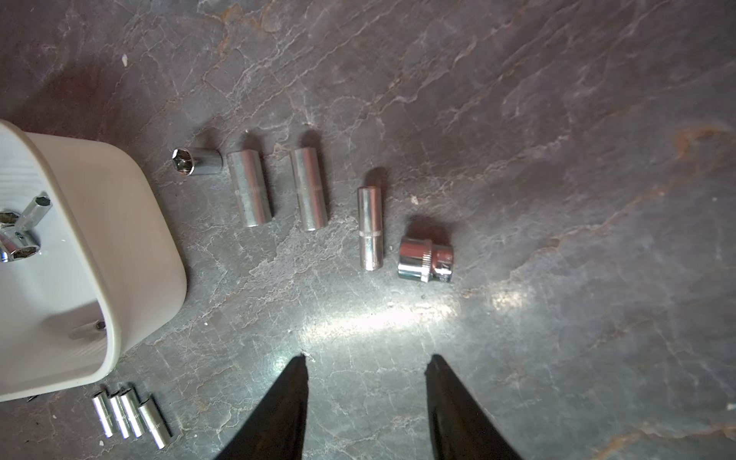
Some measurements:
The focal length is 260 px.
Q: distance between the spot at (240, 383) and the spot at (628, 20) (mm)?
337 mm
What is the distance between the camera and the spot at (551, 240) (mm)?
144 mm
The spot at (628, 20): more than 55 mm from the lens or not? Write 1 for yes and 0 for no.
1
